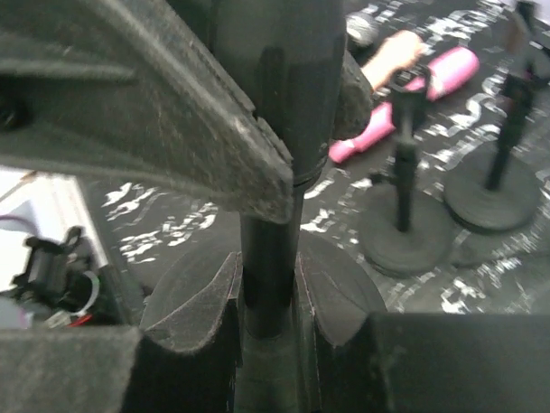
the depth at the spot at (x=492, y=230)?
Approx. 448 mm
depth from camera for the spot at (x=537, y=128)
Approx. 495 mm
Estimate depth: the spot at (x=472, y=300).
Approx. 429 mm
